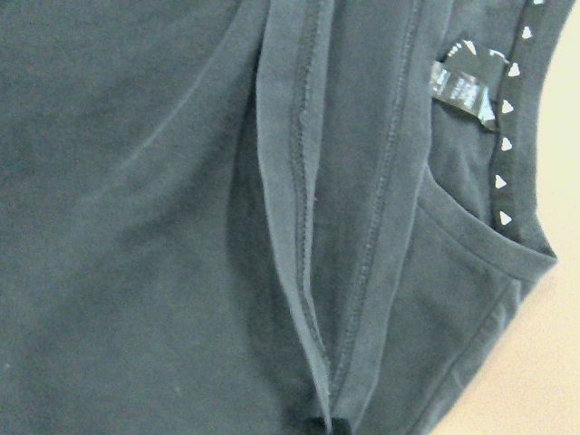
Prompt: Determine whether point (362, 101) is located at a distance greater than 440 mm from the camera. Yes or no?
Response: No

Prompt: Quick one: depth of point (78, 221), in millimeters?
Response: I'd estimate 164 mm.

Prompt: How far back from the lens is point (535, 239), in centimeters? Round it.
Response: Its depth is about 22 cm.

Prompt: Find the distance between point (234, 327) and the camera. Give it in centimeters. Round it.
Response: Depth: 18 cm.

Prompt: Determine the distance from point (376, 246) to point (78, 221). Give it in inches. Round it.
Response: I get 5 in.

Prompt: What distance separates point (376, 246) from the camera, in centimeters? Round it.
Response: It's 19 cm away.

